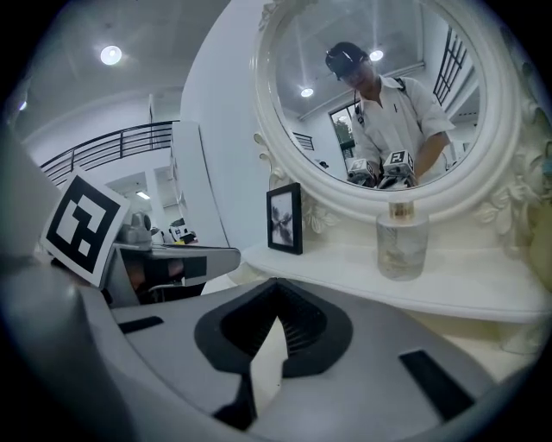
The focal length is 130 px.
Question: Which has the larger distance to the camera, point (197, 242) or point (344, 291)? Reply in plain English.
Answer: Looking at point (197, 242) and point (344, 291), the one further back is point (197, 242).

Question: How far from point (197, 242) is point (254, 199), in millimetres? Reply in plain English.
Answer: A straight line from point (254, 199) to point (197, 242) would be 933 mm long.

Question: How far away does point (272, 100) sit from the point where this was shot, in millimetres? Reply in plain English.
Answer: The range from the camera to point (272, 100) is 296 mm.

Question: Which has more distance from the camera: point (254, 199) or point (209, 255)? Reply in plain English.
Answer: Looking at point (209, 255) and point (254, 199), the one further back is point (254, 199).

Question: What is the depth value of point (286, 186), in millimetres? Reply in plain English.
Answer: Point (286, 186) appears at a camera distance of 297 mm.

